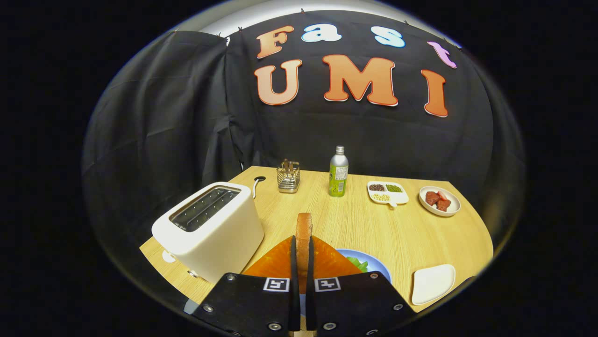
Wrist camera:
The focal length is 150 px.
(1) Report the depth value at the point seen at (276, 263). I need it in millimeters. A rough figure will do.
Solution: 90 mm.
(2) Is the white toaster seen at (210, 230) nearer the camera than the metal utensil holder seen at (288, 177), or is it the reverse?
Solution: The white toaster.
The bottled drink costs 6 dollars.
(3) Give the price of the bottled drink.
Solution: The bottled drink costs 6 dollars.
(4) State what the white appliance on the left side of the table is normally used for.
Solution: Toasting bread.
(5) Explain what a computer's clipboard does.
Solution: It temporarily holds copied or cut content so it can be pasted elsewhere.
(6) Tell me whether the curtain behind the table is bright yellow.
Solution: No, it's black.
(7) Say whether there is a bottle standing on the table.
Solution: Yes, there is.
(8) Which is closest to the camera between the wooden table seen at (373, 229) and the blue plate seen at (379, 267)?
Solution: The blue plate.
